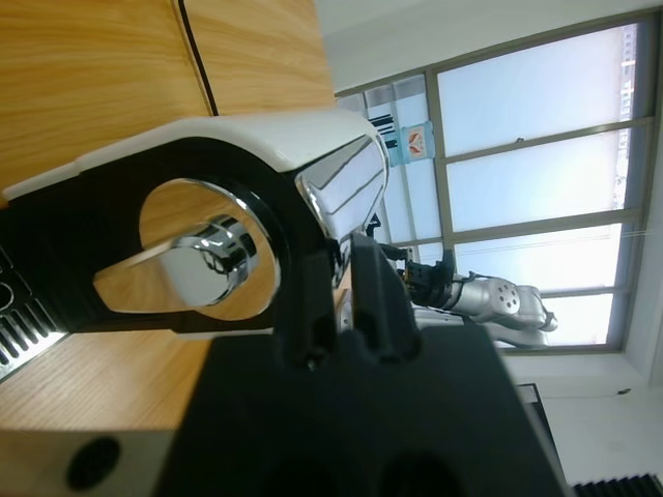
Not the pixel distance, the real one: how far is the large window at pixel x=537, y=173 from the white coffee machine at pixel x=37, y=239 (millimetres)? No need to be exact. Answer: 2728
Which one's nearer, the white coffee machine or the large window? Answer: white coffee machine
